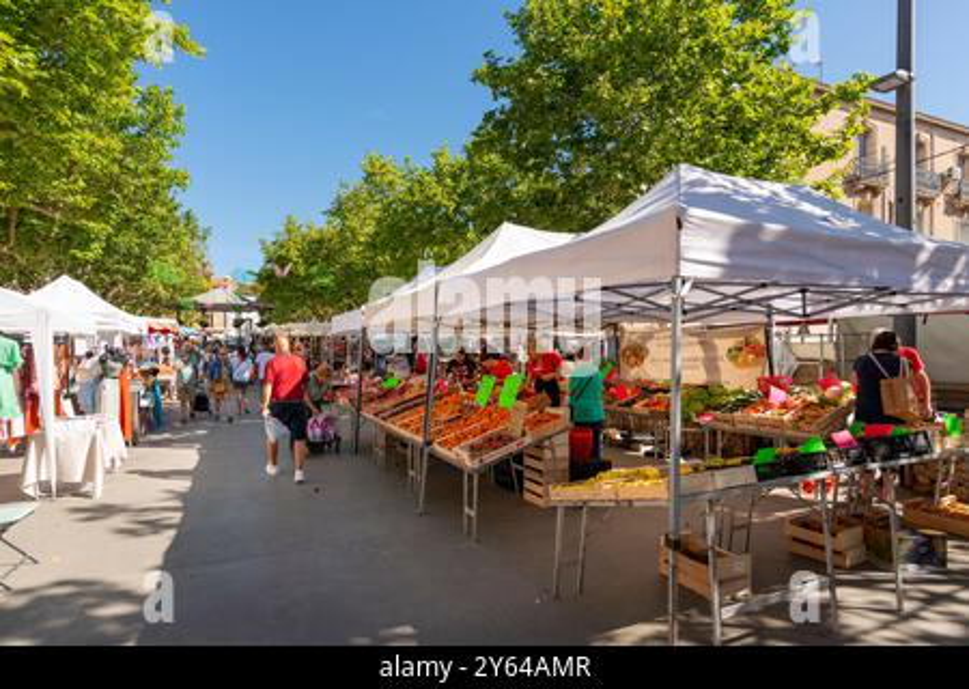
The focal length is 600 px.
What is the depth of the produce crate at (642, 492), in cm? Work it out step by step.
Opposite edges: (617, 492), (668, 490)
Physical span ≈ 32.9 cm
Apparent span = √((668 - 617)² + (492 - 490)²) = 51 px
Distance from the camera = focal length · physical span / apparent span = 600 · 32.9 / 51 = 387.1 cm
